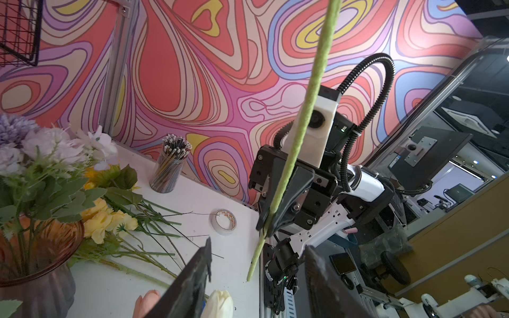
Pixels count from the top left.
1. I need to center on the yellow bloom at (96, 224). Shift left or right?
Left.
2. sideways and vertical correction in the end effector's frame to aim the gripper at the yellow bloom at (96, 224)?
33.4 centimeters to the left and 19.9 centimeters down.
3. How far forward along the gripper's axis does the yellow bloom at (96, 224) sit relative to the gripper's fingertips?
~20.9 centimeters.
